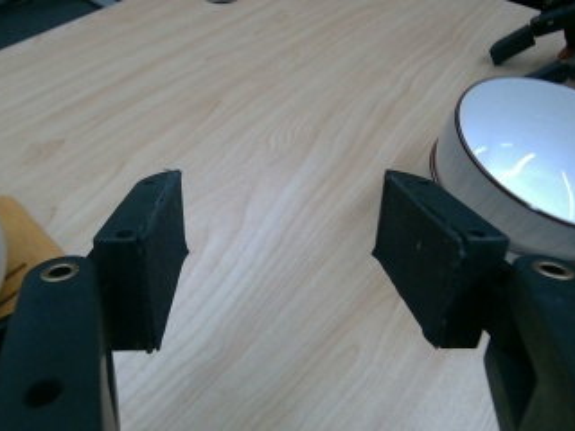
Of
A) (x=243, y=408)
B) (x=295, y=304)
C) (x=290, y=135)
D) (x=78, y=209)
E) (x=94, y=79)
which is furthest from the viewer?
(x=94, y=79)

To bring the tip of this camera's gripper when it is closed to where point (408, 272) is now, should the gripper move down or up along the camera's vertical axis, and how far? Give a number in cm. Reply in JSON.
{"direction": "down", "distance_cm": 1.8}

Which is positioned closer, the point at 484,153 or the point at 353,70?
the point at 484,153

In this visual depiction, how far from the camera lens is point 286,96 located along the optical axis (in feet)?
1.257

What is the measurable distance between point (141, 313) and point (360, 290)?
0.201 meters

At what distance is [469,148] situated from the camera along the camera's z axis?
0.699 ft

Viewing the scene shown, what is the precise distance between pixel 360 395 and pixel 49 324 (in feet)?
0.653

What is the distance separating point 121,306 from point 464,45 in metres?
0.500

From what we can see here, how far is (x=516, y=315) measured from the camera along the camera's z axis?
2.81 inches

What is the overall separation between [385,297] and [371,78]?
9.80 inches

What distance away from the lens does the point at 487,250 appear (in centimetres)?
7.8

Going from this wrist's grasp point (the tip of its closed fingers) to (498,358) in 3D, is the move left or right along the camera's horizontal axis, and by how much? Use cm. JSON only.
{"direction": "right", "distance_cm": 4.2}

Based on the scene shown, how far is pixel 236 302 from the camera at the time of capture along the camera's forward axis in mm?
247

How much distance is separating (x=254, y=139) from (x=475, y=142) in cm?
18.4

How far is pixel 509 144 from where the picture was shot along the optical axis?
0.716 feet

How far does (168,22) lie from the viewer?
459mm

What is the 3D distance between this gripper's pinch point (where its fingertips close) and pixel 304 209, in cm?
19.1

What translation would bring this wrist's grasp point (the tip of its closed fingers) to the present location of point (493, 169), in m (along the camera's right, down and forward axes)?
(0.108, -0.019, 0.099)

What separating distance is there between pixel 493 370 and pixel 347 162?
269 mm

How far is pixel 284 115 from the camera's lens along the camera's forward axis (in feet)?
1.199

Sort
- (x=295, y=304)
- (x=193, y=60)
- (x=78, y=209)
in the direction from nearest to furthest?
(x=295, y=304)
(x=78, y=209)
(x=193, y=60)

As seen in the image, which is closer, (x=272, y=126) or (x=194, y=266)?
(x=194, y=266)

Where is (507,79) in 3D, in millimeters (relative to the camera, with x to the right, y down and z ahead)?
(133, -83, 246)

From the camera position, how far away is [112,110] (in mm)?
355

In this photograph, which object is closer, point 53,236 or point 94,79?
point 53,236

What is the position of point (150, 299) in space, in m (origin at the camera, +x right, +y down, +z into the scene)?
(-0.028, 0.017, 0.078)

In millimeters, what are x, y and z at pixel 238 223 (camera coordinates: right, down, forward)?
(-37, 6, 286)
